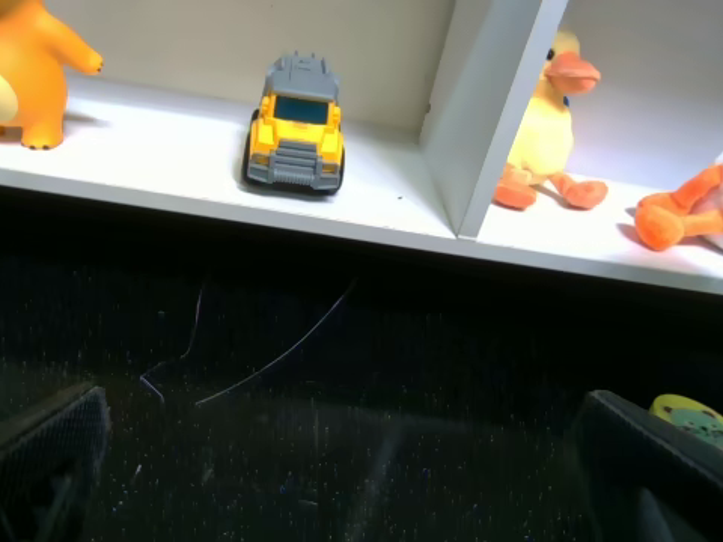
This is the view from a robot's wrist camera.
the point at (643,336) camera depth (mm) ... 432
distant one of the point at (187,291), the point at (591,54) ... point at (591,54)
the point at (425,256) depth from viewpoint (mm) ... 352
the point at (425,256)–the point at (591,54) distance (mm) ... 228
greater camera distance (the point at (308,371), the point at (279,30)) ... point at (279,30)
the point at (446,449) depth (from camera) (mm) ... 287
